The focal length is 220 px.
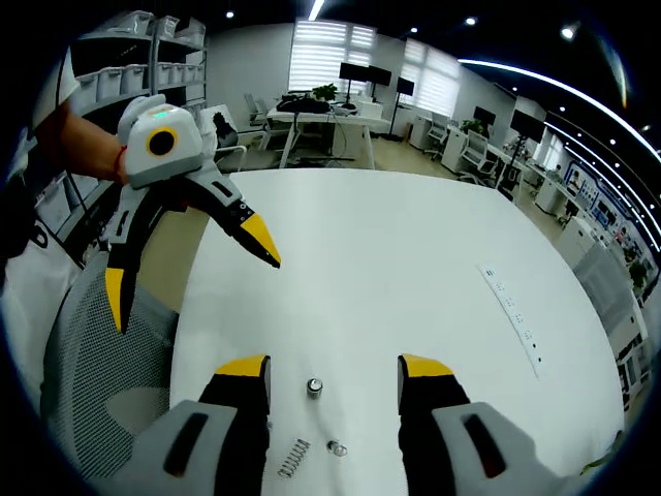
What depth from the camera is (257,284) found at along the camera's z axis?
32.5 cm

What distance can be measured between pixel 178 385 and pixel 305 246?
317 mm

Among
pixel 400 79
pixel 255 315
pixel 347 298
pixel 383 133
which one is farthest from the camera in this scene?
pixel 383 133

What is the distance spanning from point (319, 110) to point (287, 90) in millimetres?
2430

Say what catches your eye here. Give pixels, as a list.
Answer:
- mesh chair (103, 363)

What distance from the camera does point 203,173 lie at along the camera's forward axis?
17.1 centimetres

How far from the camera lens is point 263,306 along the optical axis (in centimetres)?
29.9

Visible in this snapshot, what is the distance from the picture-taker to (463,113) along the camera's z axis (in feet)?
12.736

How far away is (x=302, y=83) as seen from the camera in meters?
3.239

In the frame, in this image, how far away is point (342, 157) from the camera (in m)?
2.739

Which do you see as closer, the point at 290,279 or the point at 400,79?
the point at 290,279

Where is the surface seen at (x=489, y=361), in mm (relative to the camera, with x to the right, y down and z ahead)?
(246, 169, 253)

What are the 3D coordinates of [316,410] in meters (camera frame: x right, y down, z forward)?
(-0.022, 0.178, 0.204)

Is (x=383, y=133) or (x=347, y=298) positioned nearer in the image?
(x=347, y=298)

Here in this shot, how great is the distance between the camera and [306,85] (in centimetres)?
328.0

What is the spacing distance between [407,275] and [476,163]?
341.7 centimetres

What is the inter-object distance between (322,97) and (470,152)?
95.63 inches

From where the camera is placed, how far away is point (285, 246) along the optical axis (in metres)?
0.393
